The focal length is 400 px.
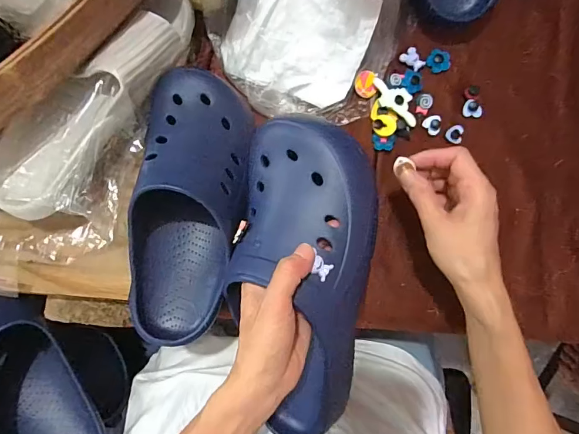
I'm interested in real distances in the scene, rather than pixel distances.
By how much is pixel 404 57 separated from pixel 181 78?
0.793 feet

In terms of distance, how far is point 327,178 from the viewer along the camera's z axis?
32.9 centimetres

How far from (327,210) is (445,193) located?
13.0cm

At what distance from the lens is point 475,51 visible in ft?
1.489

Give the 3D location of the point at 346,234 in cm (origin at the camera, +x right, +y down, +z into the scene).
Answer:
(4.6, 1.4, 32.2)

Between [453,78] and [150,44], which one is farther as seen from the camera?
[453,78]

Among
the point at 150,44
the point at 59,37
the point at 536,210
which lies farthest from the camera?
the point at 536,210

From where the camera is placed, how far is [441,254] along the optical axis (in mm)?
335

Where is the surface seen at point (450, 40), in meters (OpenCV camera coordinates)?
(0.182, -0.200, 0.453)

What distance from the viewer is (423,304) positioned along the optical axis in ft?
1.357

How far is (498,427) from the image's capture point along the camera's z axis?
13.74 inches

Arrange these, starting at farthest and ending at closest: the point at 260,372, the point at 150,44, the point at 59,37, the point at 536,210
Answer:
the point at 536,210, the point at 150,44, the point at 59,37, the point at 260,372

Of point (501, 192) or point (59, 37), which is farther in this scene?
point (501, 192)

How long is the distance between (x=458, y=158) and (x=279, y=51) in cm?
21.0

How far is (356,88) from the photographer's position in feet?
1.426

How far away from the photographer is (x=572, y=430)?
0.746 meters

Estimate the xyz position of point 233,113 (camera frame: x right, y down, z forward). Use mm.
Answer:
(-54, -100, 389)

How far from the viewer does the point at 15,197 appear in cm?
33.5

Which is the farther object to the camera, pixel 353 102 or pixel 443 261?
pixel 353 102

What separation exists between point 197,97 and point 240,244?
0.489 ft

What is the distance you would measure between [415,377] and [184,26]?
0.495m

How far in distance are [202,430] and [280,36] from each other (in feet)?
1.198

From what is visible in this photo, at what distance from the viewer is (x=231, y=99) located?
39.4cm
